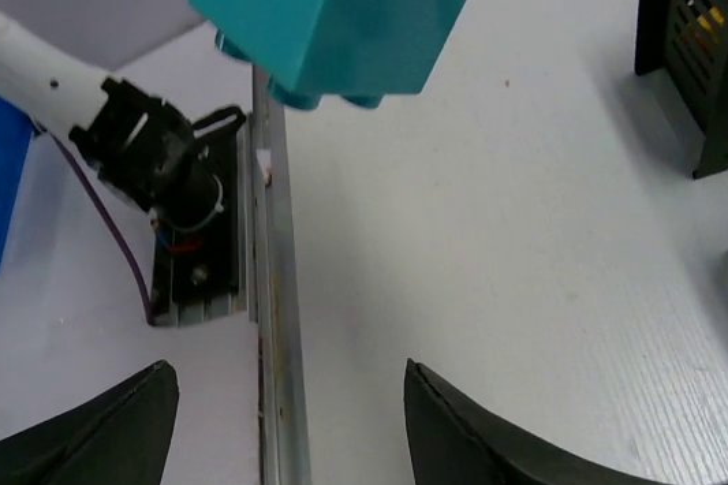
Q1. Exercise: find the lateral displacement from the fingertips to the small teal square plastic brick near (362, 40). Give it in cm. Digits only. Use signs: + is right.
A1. 1.4

